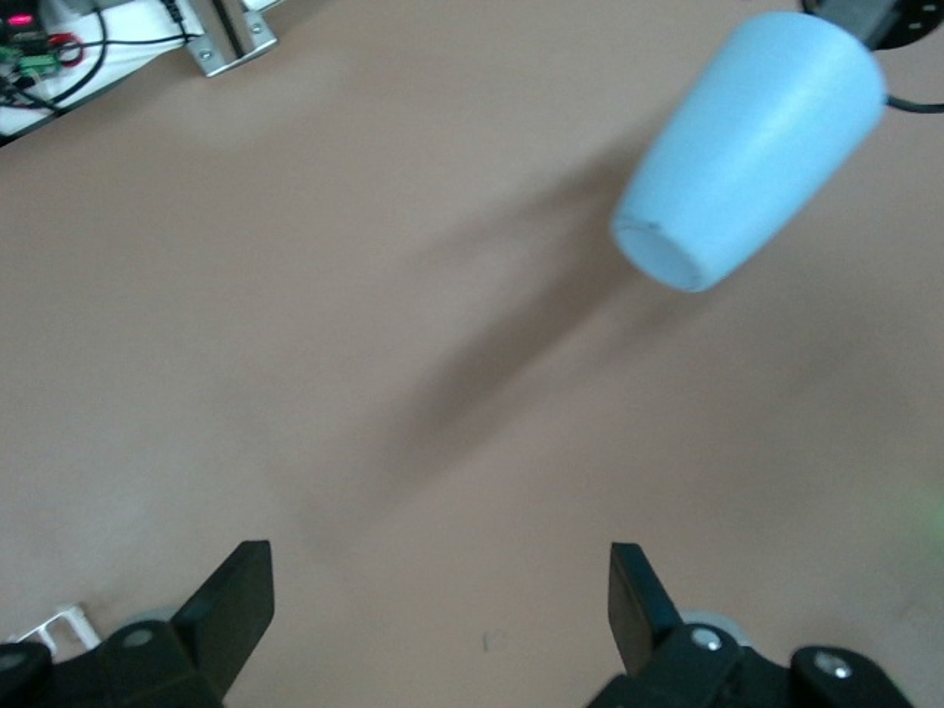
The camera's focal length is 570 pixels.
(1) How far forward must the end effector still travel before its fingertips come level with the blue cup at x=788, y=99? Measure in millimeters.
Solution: 67mm.
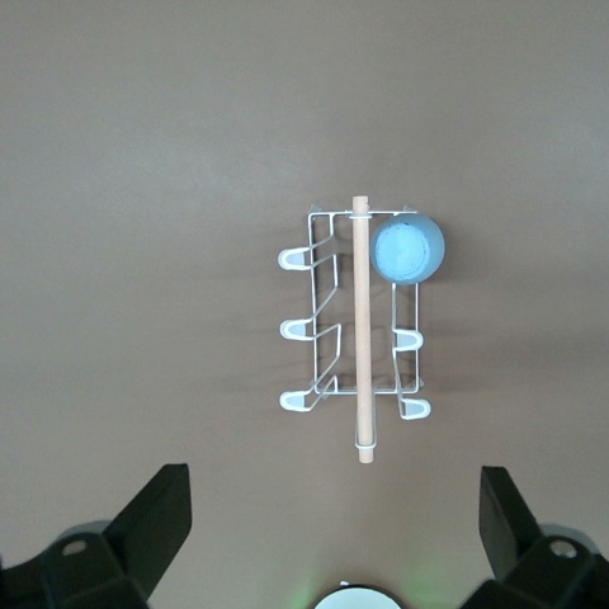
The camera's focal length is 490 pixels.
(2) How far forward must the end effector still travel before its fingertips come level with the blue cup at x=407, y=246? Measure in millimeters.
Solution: 290mm.
